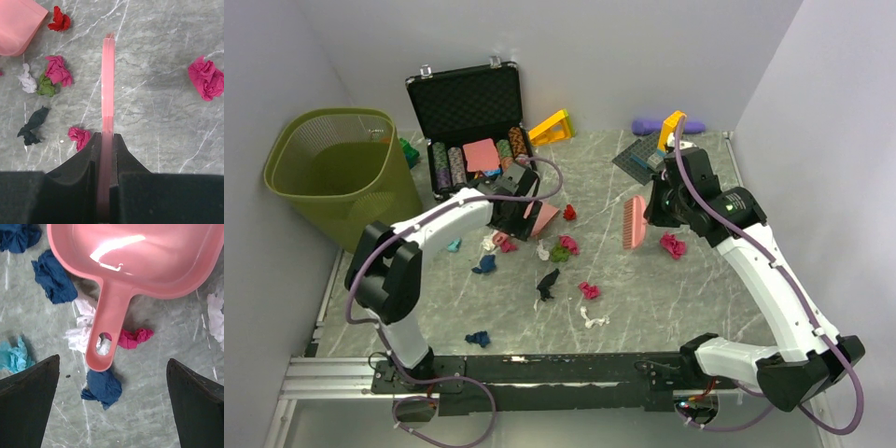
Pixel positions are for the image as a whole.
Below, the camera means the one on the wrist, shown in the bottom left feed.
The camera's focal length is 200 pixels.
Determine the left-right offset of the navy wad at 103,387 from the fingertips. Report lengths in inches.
0.6 to the left
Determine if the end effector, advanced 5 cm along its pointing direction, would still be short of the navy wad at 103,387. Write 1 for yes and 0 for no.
0
